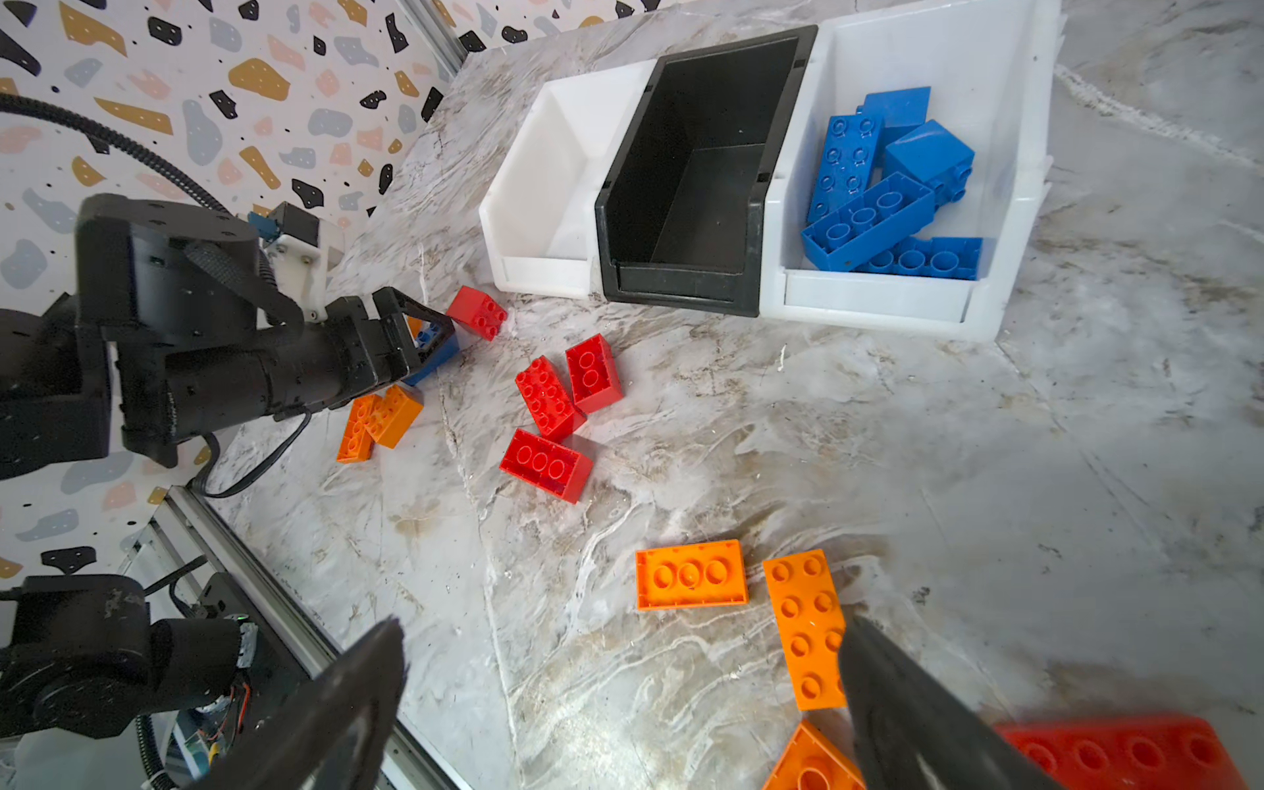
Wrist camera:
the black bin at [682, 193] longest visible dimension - 0.185 meters.
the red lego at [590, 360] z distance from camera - 0.345 meters.
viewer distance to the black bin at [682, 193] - 0.391 meters.
